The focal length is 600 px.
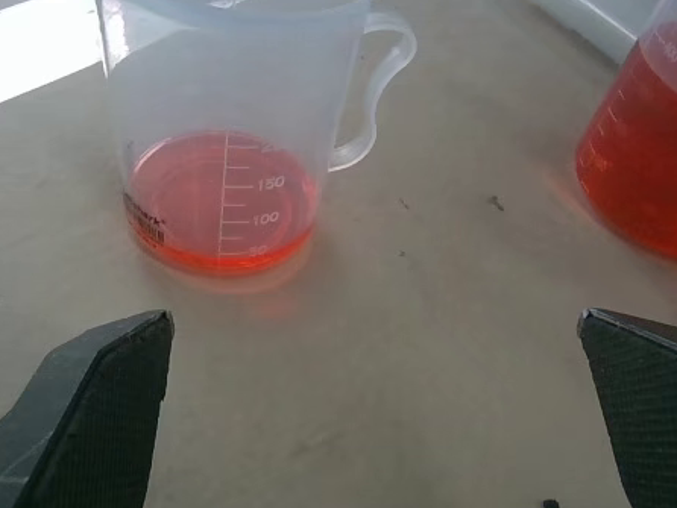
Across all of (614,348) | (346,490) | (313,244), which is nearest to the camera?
(614,348)

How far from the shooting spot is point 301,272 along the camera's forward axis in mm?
193

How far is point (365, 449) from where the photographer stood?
15.5cm

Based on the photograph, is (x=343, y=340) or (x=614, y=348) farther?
(x=343, y=340)

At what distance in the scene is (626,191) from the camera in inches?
8.99

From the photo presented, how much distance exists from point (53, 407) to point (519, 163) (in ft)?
0.740

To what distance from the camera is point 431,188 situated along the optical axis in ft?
0.764

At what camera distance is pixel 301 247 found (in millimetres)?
199

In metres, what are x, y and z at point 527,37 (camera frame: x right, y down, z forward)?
(0.101, -0.115, 0.330)

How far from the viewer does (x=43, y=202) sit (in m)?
0.194

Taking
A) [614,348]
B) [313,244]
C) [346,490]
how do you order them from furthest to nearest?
[313,244], [346,490], [614,348]

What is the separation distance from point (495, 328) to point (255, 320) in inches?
2.99

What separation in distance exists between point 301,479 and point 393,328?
0.057 meters

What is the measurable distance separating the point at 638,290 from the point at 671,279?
1.7 cm

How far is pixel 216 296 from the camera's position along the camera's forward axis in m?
0.181

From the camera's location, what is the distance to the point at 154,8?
13.4 cm

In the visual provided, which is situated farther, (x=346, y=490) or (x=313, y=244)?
(x=313, y=244)

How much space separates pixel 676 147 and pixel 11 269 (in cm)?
22.1

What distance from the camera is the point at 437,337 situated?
18.4 centimetres

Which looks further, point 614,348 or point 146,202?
point 146,202

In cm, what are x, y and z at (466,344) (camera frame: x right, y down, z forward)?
(3.9, 2.8, 18.4)

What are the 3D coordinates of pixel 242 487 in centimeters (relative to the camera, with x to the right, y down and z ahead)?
(-2.3, 5.7, 14.2)

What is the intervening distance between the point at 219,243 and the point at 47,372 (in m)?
0.108
